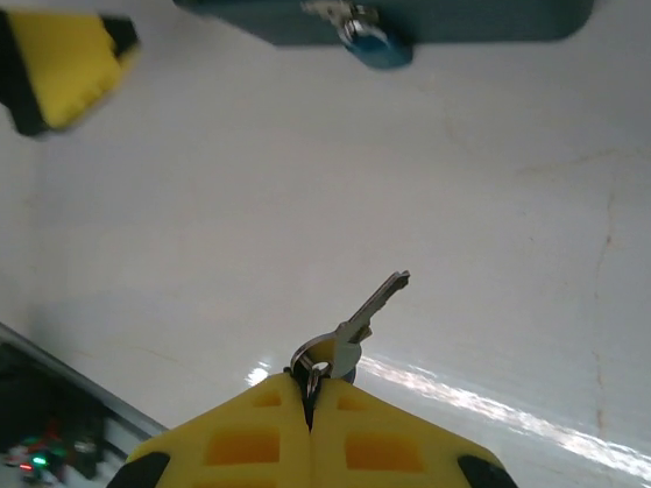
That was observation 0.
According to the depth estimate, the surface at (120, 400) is 37.6 centimetres from the camera.
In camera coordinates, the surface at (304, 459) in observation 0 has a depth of 6.2 centimetres.
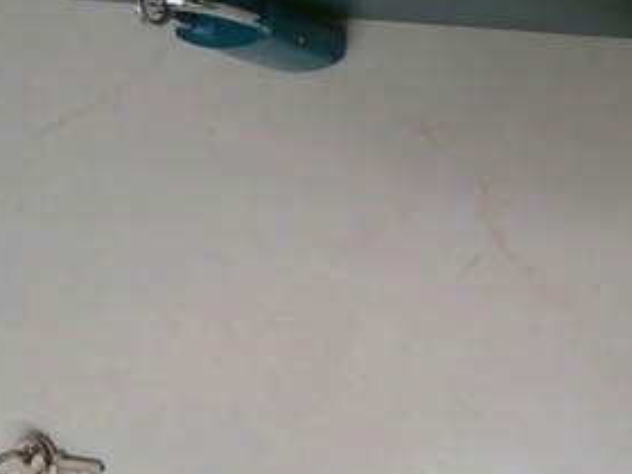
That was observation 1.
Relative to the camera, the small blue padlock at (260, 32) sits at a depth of 16.1 centimetres.
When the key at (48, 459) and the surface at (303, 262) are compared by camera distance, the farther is the key at (48, 459).
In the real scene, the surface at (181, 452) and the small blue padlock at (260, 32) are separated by 11.0 centimetres, point to point.
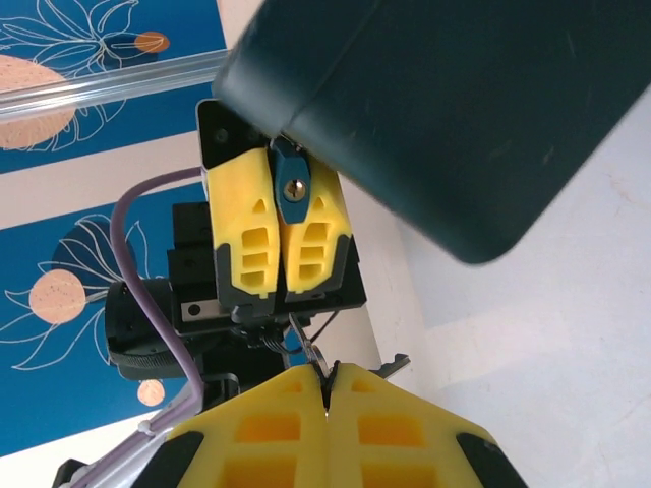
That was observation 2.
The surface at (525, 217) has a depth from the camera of 9.3 centimetres.
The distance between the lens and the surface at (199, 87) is 83.8 centimetres.
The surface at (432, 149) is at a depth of 8.4 centimetres.
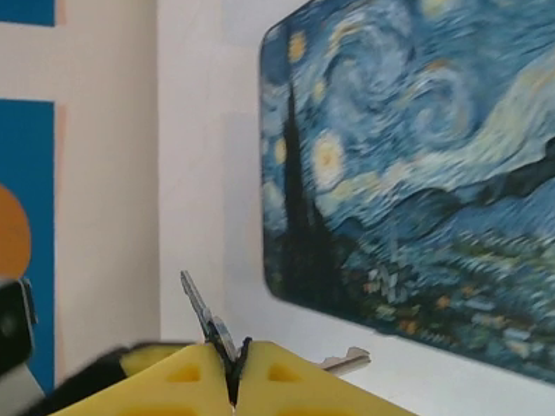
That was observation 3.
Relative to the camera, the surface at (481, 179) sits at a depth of 15.0 centimetres.
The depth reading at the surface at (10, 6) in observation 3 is 71.6 centimetres.
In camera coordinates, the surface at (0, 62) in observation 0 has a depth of 21.1 centimetres.
